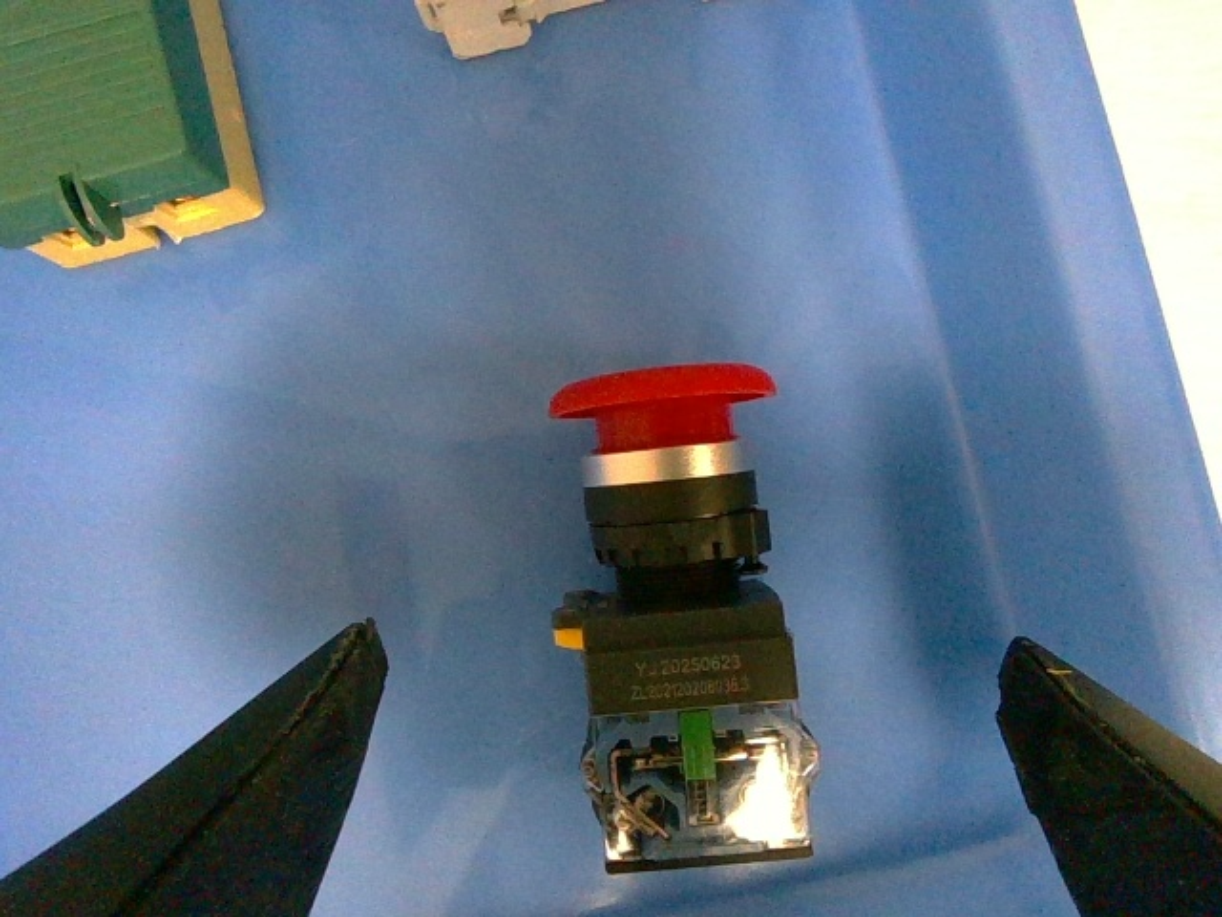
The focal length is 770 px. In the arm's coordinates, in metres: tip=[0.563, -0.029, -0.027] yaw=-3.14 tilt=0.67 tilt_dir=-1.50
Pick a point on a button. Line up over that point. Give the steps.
Button: at (678, 633)
Going straight down, the gripper lands at: (673, 625)
Offset right in the picture ~ 0.001 m
Offset up in the picture ~ -0.002 m
Picture right, in the arm's axes = (cos(yaw), sin(yaw)) = (cos(-3.14), sin(-3.14)) = (-1.000, -0.002)
Picture up, in the arm's axes = (-sin(yaw), cos(yaw)) = (0.002, -1.000)
Move = offset right * picture right + offset up * picture up = 0.001 * (-1.000, -0.002) + (-0.002) * (0.002, -1.000) = (-0.001, 0.002) m
New position = tip + move = (0.563, -0.029) + (-0.001, 0.002) = (0.562, -0.027) m
Distance to move = sqrt((-0.001)**2 + 0.002**2) = 0.002 m
Lined up to begin with (within 0.02 m)? 0.002 < 0.02, so yes
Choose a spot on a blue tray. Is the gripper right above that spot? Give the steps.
Blue tray: at (955, 287)
Going straight down, the gripper lands at: (673, 625)
Offset right in the picture ~ 0.052 m
Offset up in the picture ~ 0.060 m
Picture right, in the arm's axes = (cos(yaw), sin(yaw)) = (cos(-3.14), sin(-3.14)) = (-1.000, -0.002)
Picture up, in the arm's axes = (-sin(yaw), cos(yaw)) = (0.002, -1.000)
Move = offset right * picture right + offset up * picture up = 0.052 * (-1.000, -0.002) + 0.060 * (0.002, -1.000) = (-0.052, -0.060) m
New position = tip + move = (0.563, -0.029) + (-0.052, -0.060) = (0.511, -0.089) m
Distance to move = sqrt((-0.052)**2 + (-0.060)**2) = 0.079 m
Lined up (within 0.02 m)? 0.079 >= 0.02, so no
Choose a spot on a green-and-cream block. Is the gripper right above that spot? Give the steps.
Green-and-cream block: at (115, 115)
Going straight down, the gripper lands at: (673, 625)
Offset right in the picture ~ -0.093 m
Offset up in the picture ~ 0.079 m
Picture right, in the arm's axes = (cos(yaw), sin(yaw)) = (cos(-3.14), sin(-3.14)) = (-1.000, -0.002)
Picture up, in the arm's axes = (-sin(yaw), cos(yaw)) = (0.002, -1.000)
Move = offset right * picture right + offset up * picture up = -0.093 * (-1.000, -0.002) + 0.079 * (0.002, -1.000) = (0.093, -0.079) m
New position = tip + move = (0.563, -0.029) + (0.093, -0.079) = (0.656, -0.108) m
Distance to move = sqrt(0.093**2 + (-0.079)**2) = 0.122 m
Lined up (within 0.02 m)? 0.122 >= 0.02, so no
